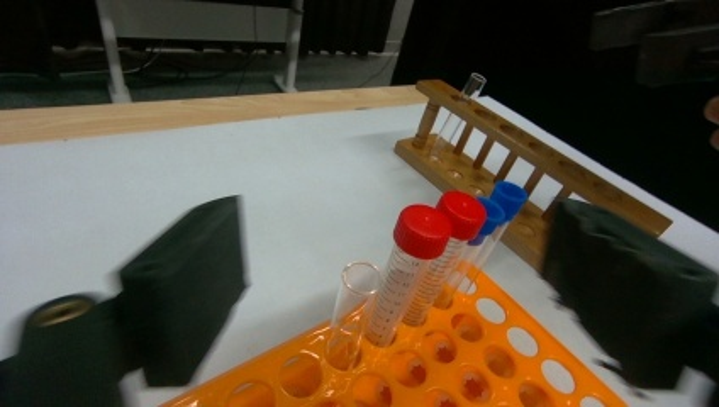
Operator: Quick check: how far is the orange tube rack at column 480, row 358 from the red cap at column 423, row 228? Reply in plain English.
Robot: Taking depth into account, the orange tube rack at column 480, row 358 and the red cap at column 423, row 228 are 9.1 centimetres apart.
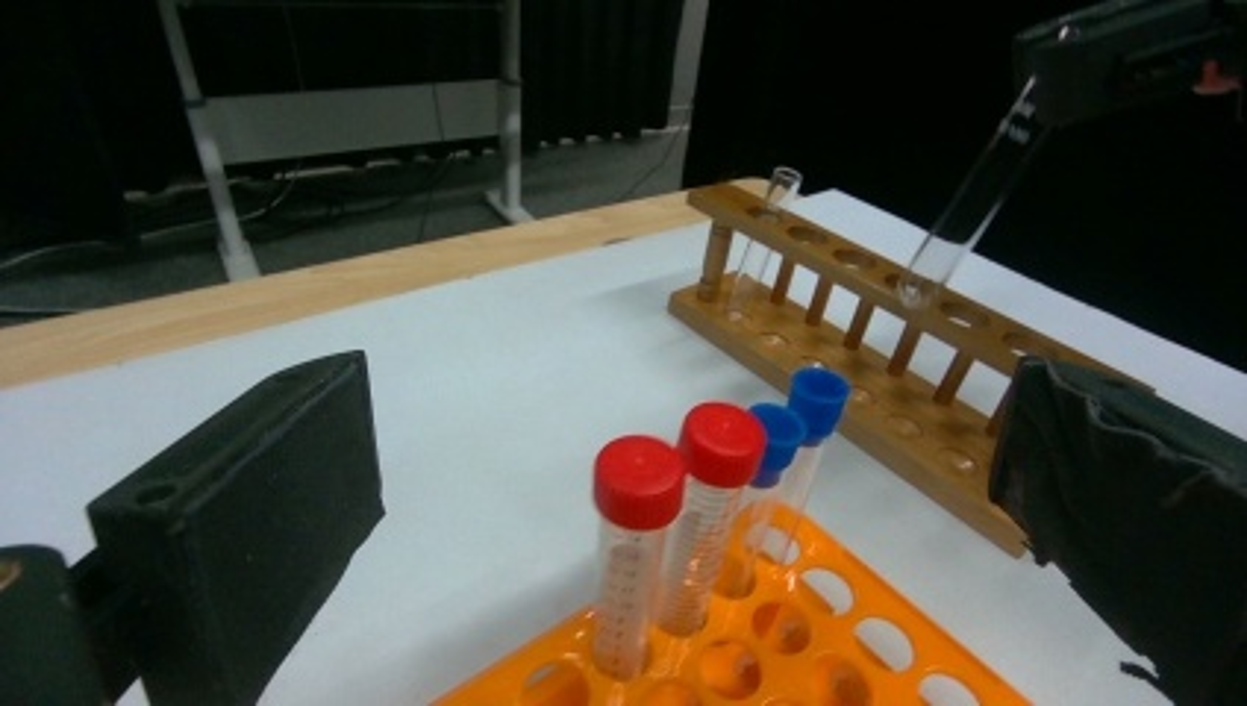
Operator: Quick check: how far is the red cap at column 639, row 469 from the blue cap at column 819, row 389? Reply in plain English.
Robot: Taking depth into account, the red cap at column 639, row 469 and the blue cap at column 819, row 389 are 6.7 centimetres apart.
